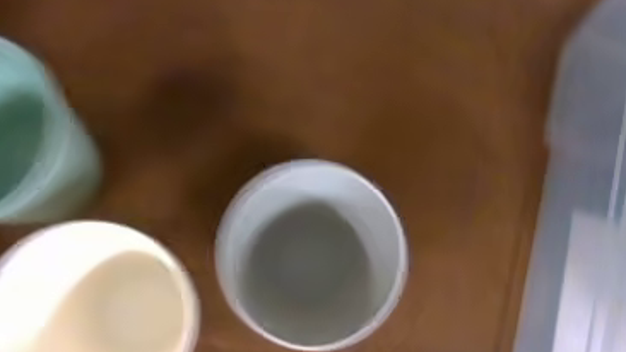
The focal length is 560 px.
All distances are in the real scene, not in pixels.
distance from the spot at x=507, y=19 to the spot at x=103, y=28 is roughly 24.3 cm
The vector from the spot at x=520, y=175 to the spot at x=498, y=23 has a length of 9.9 cm.
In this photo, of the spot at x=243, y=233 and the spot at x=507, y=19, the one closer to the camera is the spot at x=243, y=233.
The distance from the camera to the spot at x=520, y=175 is 33.0 cm.
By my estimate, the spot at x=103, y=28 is 33.9 cm from the camera.
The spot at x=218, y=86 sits 33.4 cm from the camera.
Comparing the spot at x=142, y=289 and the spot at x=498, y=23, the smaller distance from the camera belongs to the spot at x=142, y=289.
